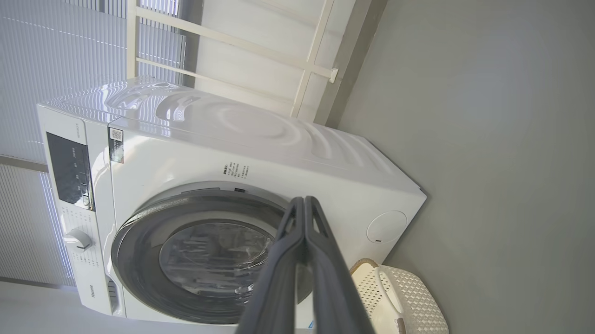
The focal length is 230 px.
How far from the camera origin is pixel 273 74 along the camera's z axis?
108.7 cm

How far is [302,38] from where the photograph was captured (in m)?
1.024

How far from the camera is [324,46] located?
3.515 feet

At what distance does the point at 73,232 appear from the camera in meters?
0.390

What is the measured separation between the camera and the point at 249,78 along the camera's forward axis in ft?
3.554

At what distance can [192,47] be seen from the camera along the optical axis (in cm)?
100.3

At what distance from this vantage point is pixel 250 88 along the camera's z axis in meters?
1.103

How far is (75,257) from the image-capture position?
0.409 m
